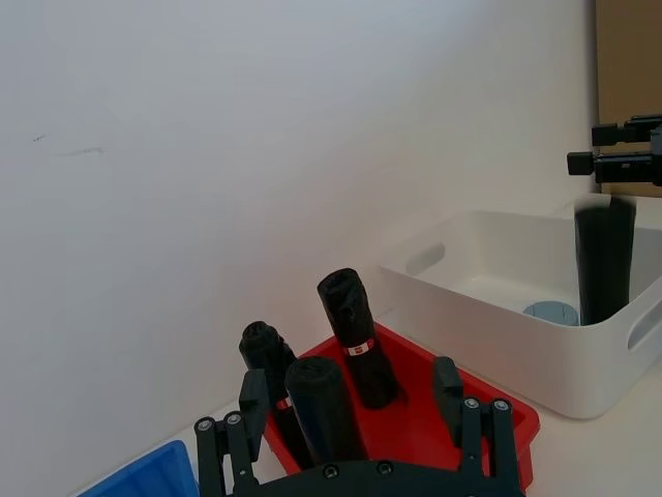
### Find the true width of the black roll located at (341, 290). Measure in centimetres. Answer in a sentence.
The span of the black roll located at (341, 290) from edge to edge is 3.7cm.

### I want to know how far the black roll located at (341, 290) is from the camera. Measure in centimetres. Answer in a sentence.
The black roll located at (341, 290) is at a depth of 39.2cm.

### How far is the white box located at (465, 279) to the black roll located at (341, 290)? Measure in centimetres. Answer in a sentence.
The black roll located at (341, 290) lies at a distance from the white box located at (465, 279) of about 31.2cm.

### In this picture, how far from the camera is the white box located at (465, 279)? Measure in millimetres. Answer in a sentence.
The white box located at (465, 279) is at a depth of 633mm.

